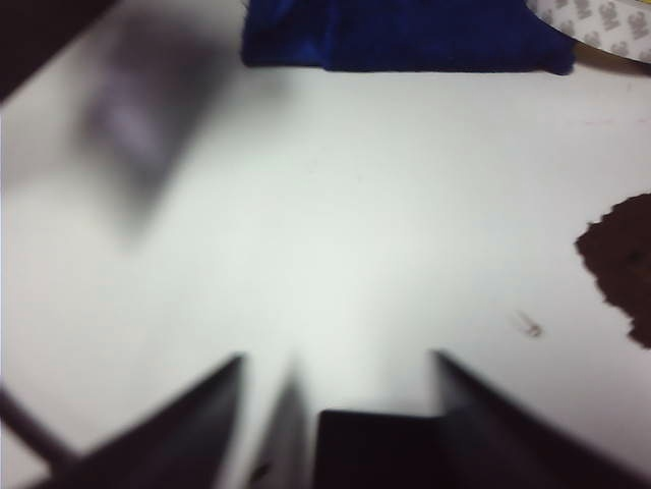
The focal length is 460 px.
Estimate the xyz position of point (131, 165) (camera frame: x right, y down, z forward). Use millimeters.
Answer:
(-99, -39, 232)

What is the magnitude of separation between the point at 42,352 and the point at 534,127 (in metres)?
0.24

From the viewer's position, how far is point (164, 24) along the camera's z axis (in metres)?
0.35

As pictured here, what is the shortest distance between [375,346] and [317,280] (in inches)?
1.39

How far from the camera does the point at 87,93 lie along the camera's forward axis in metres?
0.28

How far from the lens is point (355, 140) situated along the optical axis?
239 mm

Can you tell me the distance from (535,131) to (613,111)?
51mm

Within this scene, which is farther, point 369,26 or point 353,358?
point 369,26

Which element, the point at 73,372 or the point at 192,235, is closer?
the point at 73,372

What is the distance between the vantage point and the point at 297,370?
6.04 inches

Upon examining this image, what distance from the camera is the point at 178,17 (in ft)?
1.18

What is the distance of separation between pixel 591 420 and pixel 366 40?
0.23 m

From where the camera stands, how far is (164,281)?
180 millimetres

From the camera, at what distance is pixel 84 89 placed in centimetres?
28.9

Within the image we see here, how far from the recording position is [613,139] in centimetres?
23.5

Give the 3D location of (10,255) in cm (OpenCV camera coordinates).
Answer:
(-13.4, 0.5, 19.4)

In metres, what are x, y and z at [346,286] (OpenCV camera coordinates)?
(0.006, 0.016, 0.176)

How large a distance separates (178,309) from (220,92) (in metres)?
0.16

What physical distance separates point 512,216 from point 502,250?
21mm

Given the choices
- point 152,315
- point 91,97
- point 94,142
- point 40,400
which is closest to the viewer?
point 40,400

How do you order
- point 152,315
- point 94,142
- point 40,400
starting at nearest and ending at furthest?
point 40,400 → point 152,315 → point 94,142

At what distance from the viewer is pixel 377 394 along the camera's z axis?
147 millimetres

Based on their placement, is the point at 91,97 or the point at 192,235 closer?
the point at 192,235
